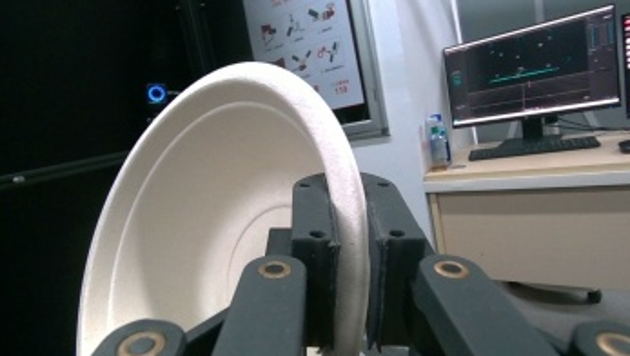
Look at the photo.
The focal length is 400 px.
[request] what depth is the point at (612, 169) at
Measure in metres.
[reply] Depth: 1.135 metres.
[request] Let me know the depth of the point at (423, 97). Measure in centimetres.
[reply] 151.6 centimetres or so.
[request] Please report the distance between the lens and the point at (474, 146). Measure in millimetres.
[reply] Close to 1837 millimetres.
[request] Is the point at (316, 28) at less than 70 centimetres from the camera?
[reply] no
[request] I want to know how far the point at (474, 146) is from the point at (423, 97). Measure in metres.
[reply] About 0.483 metres, straight-line.
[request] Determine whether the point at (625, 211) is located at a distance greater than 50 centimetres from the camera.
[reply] yes
